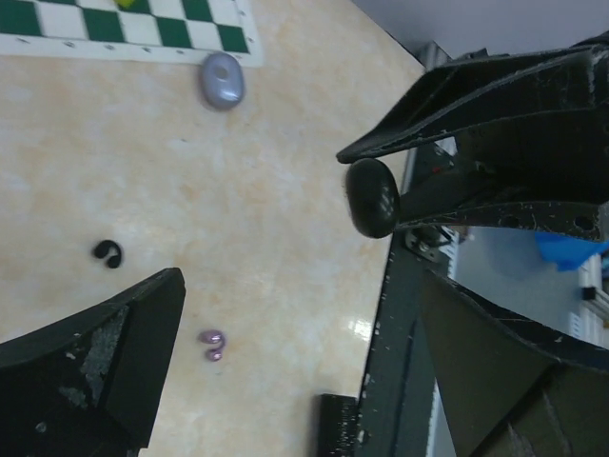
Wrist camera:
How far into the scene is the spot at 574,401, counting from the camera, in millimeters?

Approximately 65 millimeters.

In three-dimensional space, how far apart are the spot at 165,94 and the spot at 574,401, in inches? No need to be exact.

Approximately 18 inches.

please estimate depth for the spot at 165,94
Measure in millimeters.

Approximately 433 millimeters.

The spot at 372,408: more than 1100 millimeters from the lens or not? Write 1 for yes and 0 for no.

0

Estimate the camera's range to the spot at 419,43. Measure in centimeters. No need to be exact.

Approximately 76 centimeters.

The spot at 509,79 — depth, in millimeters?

Approximately 177 millimeters.

